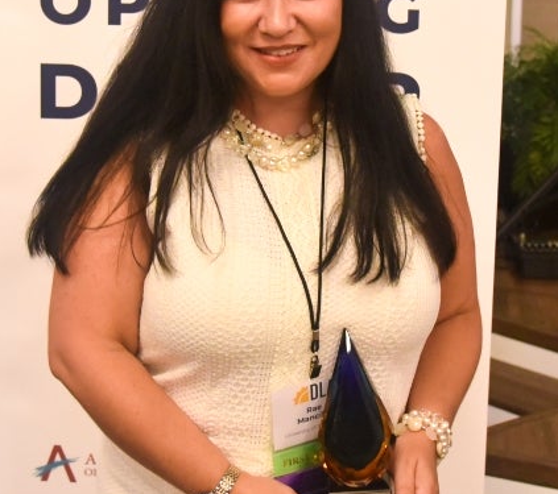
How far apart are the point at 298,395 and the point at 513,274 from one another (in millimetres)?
2169

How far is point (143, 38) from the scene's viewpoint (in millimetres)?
1154

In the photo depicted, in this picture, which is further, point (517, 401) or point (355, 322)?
point (517, 401)

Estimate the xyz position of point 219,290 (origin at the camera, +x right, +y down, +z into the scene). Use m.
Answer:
(-0.06, 0.05, 1.12)

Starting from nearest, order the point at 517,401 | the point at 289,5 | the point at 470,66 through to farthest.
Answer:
the point at 289,5, the point at 470,66, the point at 517,401

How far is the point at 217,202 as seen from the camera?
1150mm

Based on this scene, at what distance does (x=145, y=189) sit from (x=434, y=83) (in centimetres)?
70

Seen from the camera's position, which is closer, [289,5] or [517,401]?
[289,5]

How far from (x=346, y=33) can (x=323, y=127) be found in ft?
0.36

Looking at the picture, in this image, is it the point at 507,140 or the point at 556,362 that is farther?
the point at 507,140

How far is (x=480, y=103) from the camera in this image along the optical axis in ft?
5.50

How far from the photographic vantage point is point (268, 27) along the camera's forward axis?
3.62 feet

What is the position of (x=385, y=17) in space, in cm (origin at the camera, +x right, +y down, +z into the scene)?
(17, -37, 168)

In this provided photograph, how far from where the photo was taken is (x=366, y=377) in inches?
44.4

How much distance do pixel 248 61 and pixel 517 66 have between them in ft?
7.85

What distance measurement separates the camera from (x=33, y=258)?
1.80m

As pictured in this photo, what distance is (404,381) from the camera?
1.25 meters

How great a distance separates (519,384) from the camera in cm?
268

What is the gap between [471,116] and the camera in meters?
1.68

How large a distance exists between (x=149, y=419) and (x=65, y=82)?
0.82 m

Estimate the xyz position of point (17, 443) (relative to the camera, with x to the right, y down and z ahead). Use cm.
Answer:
(-47, 35, 187)

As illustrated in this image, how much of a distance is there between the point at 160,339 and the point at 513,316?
182 centimetres

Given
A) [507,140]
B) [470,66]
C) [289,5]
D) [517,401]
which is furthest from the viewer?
[507,140]
